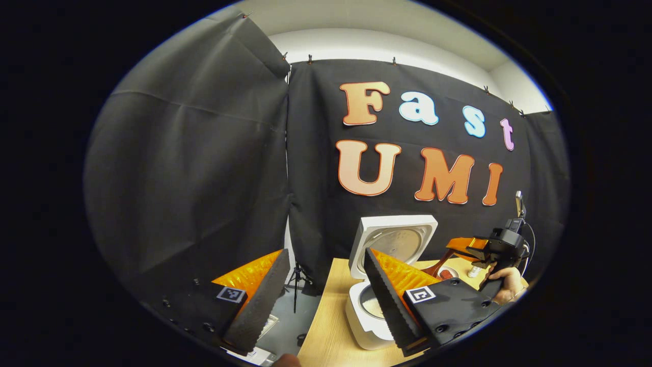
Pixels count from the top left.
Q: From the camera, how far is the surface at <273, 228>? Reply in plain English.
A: Depth: 30.6 in.
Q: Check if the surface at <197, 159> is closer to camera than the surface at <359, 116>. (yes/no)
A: yes
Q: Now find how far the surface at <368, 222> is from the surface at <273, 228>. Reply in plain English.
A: My estimate is 23.0 in.
